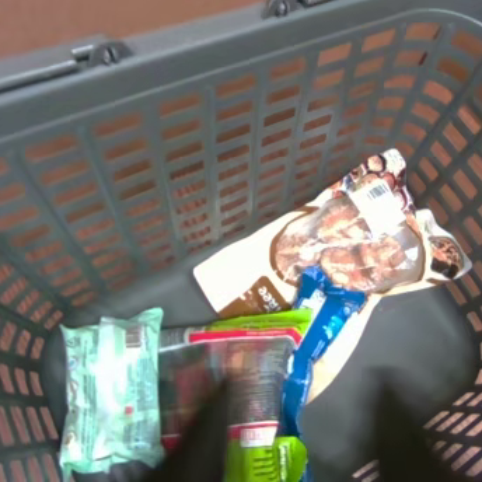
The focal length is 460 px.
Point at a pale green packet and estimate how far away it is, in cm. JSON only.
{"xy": [112, 425], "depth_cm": 34.1}
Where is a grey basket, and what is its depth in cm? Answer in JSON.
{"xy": [62, 168], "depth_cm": 25.4}
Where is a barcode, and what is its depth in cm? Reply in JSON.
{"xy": [133, 334], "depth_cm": 37.9}
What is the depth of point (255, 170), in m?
0.351
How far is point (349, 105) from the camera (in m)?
0.337
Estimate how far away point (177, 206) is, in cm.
34.2
